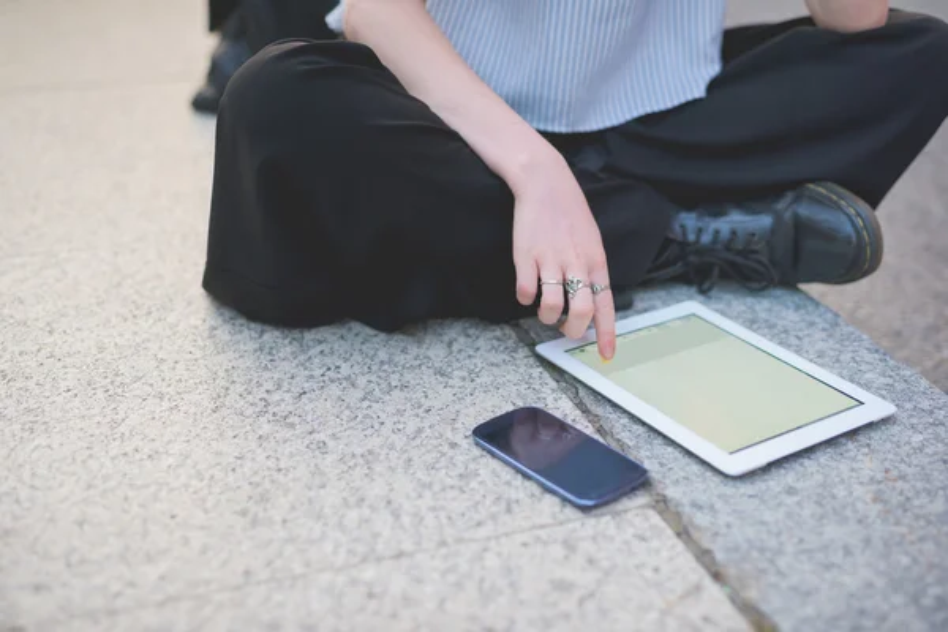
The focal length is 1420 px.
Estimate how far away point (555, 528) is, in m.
0.985
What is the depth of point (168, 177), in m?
1.564
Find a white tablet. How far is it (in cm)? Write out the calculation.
Location: (718, 387)
Edges: (537, 346), (888, 416)
Apparent span = √((888 - 537)² + (416 - 346)²) = 358 px
Actual span ≈ 28.7 cm
Depth = focal length · actual span / apparent span = 1420 · 28.7 / 358 = 113.8 cm
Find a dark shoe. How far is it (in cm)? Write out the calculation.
Location: (774, 240)
Edges: (656, 259), (880, 229)
Apparent span = √((880 - 656)² + (259 - 229)²) = 226 px
Actual span ≈ 20.7 cm
Depth = focal length · actual span / apparent span = 1420 · 20.7 / 226 = 130.1 cm
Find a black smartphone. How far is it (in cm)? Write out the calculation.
Location: (560, 457)
Edges: (481, 424), (634, 489)
Apparent span = √((634 - 481)² + (489 - 424)²) = 166 px
Actual span ≈ 12.2 cm
Depth = focal length · actual span / apparent span = 1420 · 12.2 / 166 = 104.4 cm
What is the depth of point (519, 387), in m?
1.141
